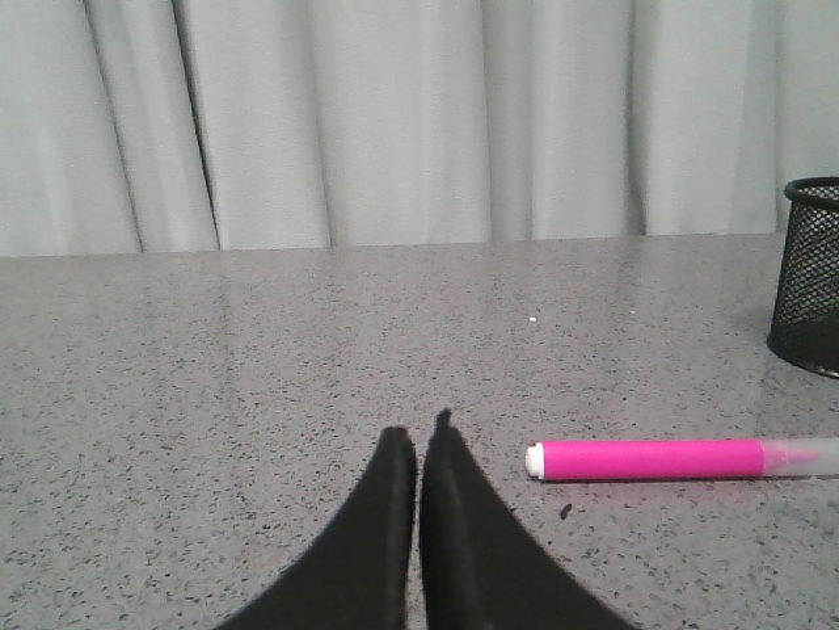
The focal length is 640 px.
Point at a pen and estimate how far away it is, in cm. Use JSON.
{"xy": [669, 457], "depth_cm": 27.4}
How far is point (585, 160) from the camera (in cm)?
61.2
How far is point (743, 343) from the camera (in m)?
0.400
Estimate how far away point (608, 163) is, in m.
0.618
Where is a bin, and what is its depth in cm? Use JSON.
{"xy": [806, 276], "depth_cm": 36.3}
